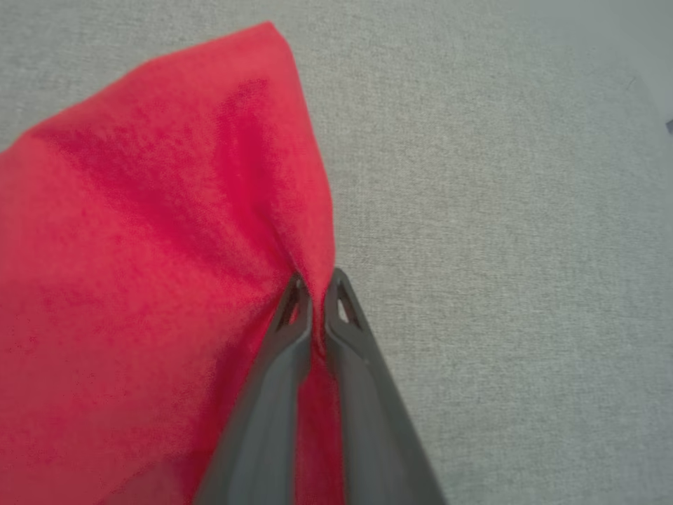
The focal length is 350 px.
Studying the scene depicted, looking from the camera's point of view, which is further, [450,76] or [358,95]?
[450,76]

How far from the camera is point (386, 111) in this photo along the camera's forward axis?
19.7cm

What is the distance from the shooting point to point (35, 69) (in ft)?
0.475

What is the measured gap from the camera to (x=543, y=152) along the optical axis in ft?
0.734

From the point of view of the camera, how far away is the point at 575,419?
0.178 meters

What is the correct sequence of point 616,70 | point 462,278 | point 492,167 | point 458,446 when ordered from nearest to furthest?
point 458,446 < point 462,278 < point 492,167 < point 616,70

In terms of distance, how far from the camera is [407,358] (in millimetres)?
158

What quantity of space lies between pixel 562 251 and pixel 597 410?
0.083 m

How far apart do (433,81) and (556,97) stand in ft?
0.317

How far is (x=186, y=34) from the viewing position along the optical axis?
17.4 centimetres

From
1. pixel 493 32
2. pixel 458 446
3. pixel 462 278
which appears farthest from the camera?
pixel 493 32

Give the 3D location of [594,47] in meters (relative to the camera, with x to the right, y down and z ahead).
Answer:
(0.210, -0.168, 0.291)

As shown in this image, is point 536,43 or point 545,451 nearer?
point 545,451

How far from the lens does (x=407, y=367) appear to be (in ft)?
0.515

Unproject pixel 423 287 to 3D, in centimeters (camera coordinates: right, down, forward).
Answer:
(4.1, 1.7, 17.0)

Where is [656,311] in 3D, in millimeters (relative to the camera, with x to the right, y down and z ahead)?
(188, 35, 214)

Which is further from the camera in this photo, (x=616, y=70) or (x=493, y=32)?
(x=616, y=70)

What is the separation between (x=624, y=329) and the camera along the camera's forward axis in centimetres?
20.2

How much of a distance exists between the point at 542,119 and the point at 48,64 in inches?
11.14

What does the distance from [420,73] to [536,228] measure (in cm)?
11.3

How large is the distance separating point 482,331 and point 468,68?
168mm

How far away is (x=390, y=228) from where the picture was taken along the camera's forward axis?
17.4cm

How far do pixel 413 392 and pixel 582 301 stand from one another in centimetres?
11.4
